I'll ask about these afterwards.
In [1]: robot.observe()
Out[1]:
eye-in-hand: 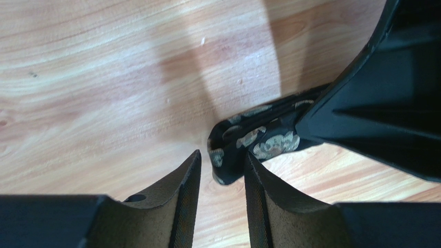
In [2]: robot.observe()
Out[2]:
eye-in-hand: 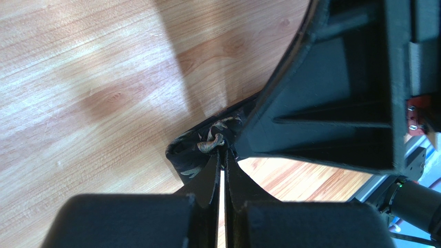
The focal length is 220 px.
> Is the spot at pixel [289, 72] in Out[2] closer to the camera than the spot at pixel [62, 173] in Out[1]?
Yes
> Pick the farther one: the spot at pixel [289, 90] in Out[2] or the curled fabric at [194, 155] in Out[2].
The curled fabric at [194, 155] in Out[2]
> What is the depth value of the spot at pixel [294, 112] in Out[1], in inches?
5.8 inches
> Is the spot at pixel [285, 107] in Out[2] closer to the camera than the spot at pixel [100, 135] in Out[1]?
Yes
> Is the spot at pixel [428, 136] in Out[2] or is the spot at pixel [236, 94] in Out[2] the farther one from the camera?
The spot at pixel [236, 94] in Out[2]
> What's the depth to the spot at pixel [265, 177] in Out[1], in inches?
3.8 inches
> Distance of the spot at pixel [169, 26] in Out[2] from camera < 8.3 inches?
Yes
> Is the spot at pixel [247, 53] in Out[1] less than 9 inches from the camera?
Yes
